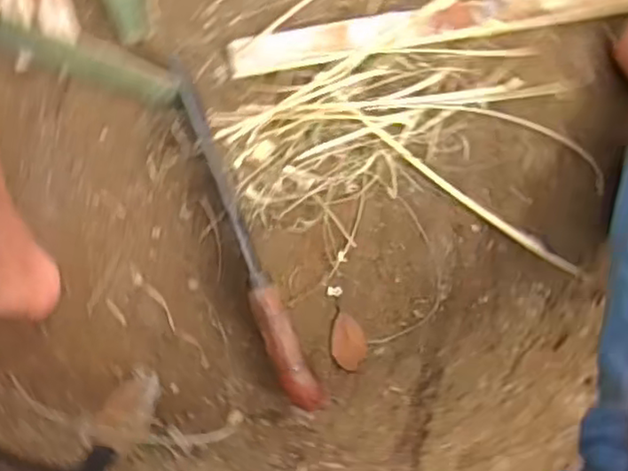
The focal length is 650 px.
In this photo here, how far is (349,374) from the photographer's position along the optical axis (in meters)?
0.637

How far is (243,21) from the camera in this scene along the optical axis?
64.6 centimetres

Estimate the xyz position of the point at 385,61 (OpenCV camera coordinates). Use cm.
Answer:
(6.2, -15.6, 65.1)

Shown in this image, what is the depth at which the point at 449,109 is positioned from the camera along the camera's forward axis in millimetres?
649

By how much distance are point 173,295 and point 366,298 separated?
188mm

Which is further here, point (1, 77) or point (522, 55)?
point (522, 55)

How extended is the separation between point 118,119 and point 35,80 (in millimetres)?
86

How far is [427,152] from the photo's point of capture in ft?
2.147

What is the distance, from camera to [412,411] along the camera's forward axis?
0.641 meters

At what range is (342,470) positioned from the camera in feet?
2.102

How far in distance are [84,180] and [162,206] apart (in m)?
0.079

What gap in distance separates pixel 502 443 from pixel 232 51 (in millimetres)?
454

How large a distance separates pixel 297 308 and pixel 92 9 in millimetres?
340

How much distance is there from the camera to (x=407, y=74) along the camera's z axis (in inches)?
25.56

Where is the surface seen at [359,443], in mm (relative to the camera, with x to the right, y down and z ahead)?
(46, 208, 641)

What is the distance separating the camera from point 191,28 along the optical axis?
2.099 feet

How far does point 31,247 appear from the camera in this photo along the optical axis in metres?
0.557

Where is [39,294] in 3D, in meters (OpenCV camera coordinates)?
(-0.254, 0.054, 0.574)

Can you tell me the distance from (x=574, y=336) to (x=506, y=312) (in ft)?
0.215
